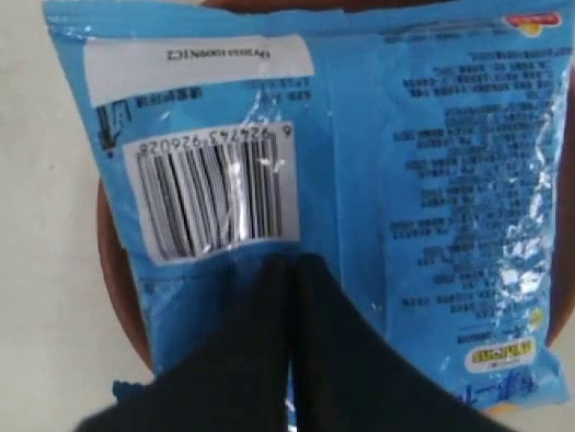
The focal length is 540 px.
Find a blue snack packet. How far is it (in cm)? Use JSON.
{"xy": [384, 141], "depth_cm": 11.9}
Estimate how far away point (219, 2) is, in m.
0.14
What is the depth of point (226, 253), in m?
0.12
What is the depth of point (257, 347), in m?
0.08
